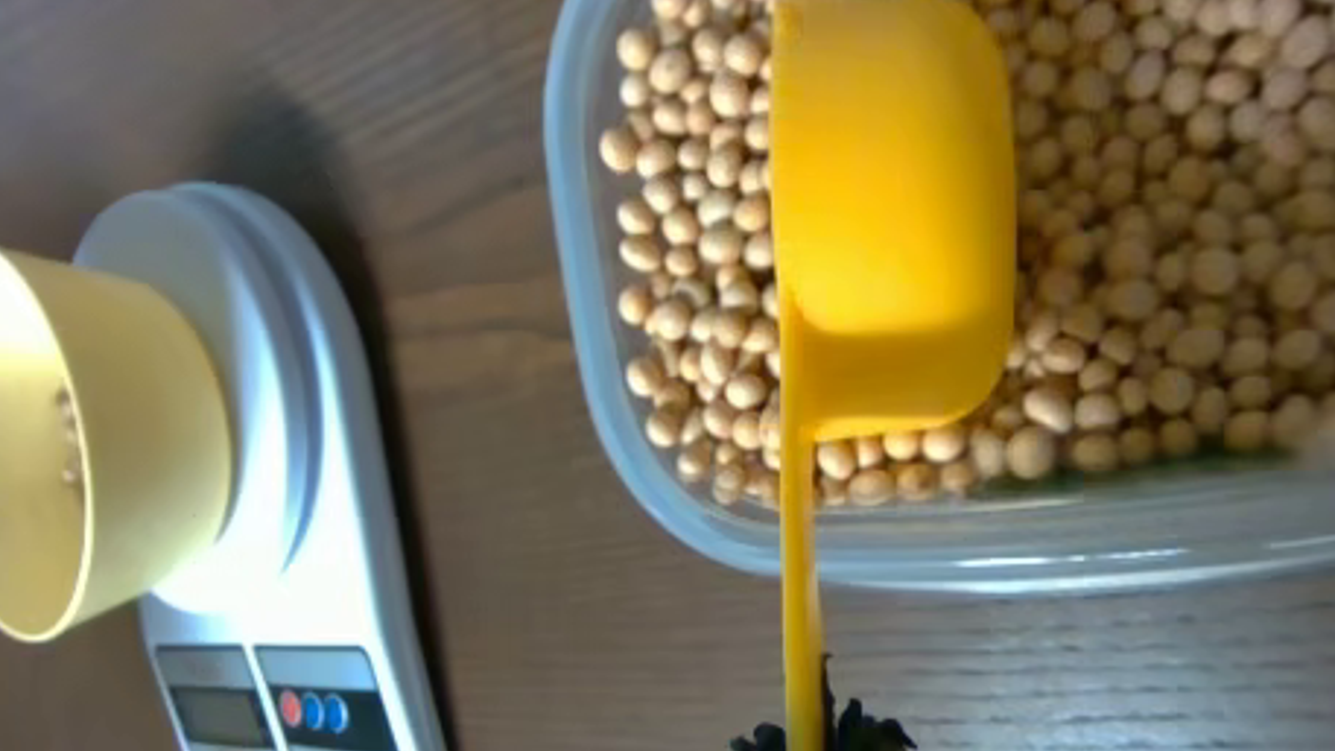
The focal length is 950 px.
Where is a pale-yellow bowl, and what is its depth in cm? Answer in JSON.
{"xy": [7, 346], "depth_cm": 30.5}
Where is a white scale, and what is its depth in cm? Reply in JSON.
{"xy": [281, 638], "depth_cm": 32.2}
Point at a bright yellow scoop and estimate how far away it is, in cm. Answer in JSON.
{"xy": [892, 86], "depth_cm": 11.7}
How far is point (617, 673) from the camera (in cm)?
27.4
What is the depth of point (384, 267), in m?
0.304
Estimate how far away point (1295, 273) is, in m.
0.134
